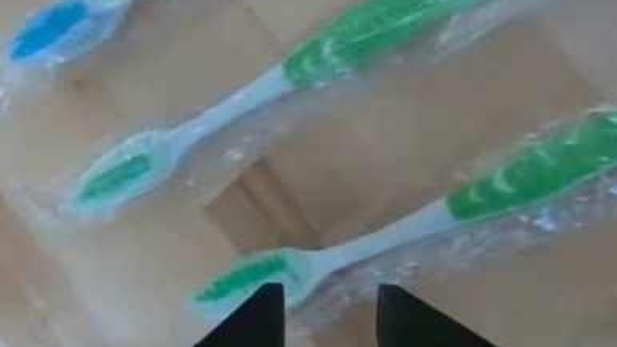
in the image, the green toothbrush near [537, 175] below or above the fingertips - above
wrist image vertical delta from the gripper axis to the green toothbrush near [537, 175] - 2.5 centimeters up
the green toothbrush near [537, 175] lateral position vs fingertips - 4.4 centimeters to the right
